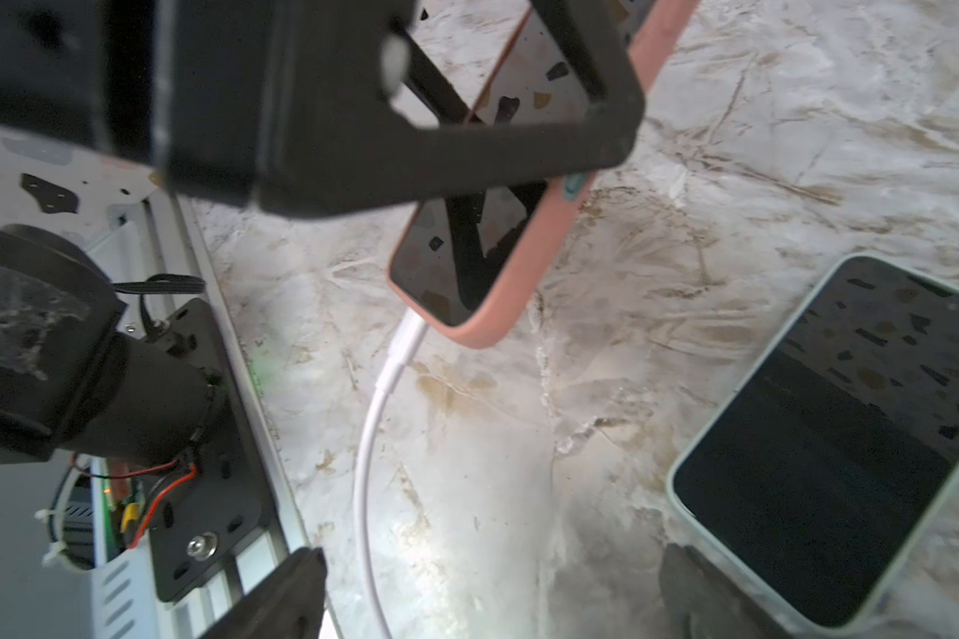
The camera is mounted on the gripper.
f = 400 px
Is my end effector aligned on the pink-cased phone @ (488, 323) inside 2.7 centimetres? no
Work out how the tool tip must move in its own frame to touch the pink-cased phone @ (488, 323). 0.3 centimetres left, 4.9 centimetres up, 2.4 centimetres forward
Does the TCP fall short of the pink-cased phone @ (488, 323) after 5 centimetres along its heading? no
